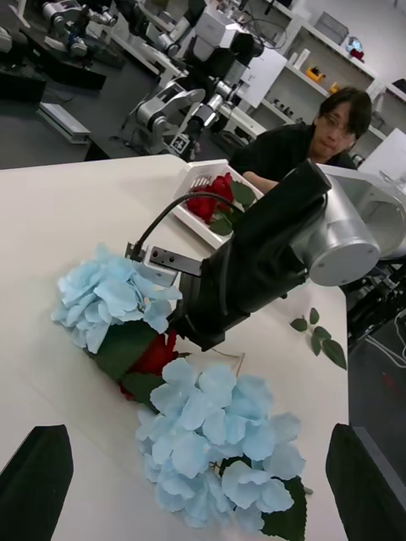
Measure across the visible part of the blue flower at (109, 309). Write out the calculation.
True span ≈ 10.7 cm
Edges: (90, 351), (132, 261)
Span in pixels = √((132 − 90)² + (351 − 261)²) = 99 px
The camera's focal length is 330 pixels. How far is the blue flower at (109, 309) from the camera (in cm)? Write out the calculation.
Depth = focal length × true span / span in pixels = 330 × 10.7 / 99 = 35.7 cm
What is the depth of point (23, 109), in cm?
242.3
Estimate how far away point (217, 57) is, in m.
2.003
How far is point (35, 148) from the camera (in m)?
2.159
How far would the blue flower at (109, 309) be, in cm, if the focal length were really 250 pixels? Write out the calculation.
Depth = focal length × true span / span in pixels = 250 × 10.7 / 99 = 27.0 cm
